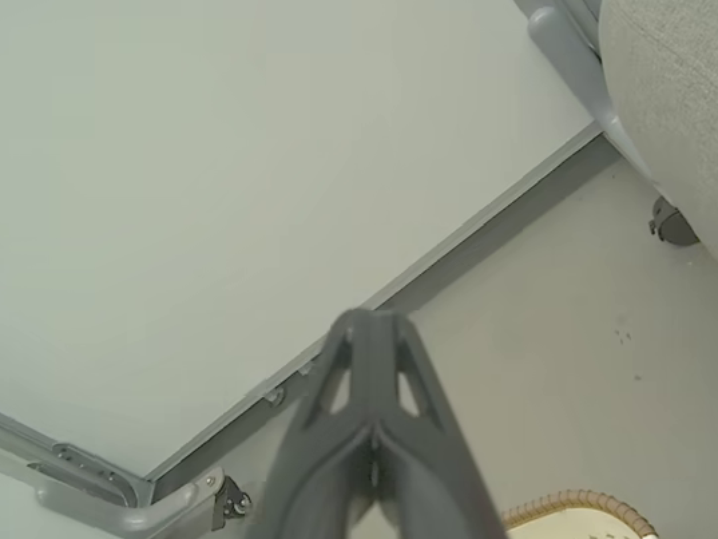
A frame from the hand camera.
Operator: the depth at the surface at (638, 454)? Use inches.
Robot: 24
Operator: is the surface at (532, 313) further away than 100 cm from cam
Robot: no
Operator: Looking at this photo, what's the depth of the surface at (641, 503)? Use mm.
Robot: 576
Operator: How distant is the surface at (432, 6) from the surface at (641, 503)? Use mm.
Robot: 542
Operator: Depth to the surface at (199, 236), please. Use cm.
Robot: 87
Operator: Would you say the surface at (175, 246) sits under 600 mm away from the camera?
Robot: no
